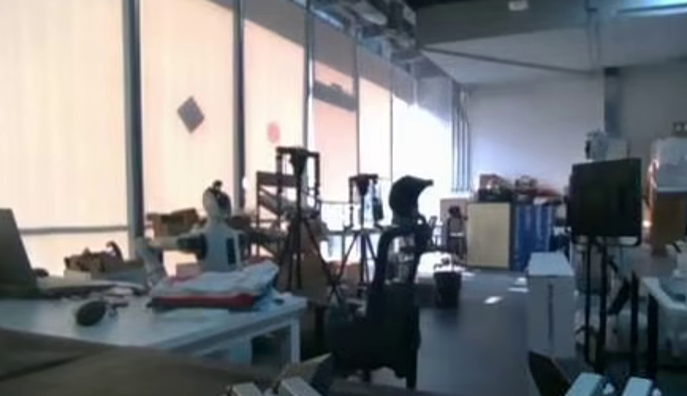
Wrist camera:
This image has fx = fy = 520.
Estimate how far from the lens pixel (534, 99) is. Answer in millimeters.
7645
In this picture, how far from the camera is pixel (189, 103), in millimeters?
5120
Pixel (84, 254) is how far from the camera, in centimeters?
390.2
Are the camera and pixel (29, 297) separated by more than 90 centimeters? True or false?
true
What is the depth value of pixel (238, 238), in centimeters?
344.1
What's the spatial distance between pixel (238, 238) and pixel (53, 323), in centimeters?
219.6
